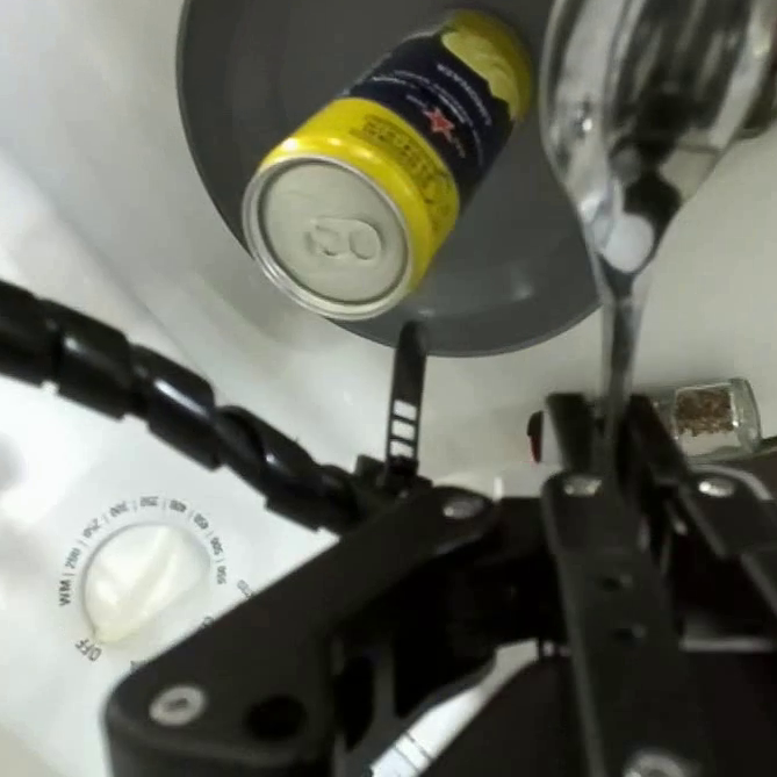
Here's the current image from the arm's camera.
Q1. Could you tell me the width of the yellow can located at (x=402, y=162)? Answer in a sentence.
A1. The estimated width of the yellow can located at (x=402, y=162) is 0.055 m.

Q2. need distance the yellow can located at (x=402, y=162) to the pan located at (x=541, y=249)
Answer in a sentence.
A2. The real-world distance between the yellow can located at (x=402, y=162) and the pan located at (x=541, y=249) is approximately 0.146 m.

